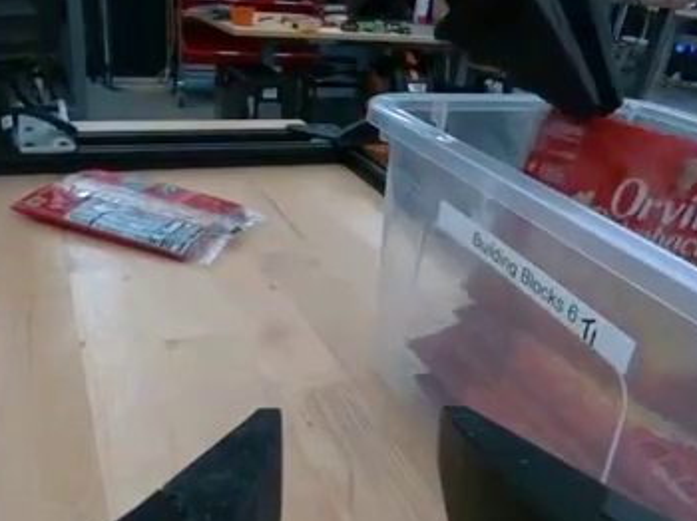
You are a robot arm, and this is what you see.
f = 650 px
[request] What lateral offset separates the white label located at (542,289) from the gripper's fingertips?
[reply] 0.074 metres to the right to line up with the white label located at (542,289).
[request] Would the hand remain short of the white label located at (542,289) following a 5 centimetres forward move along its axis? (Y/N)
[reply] Y
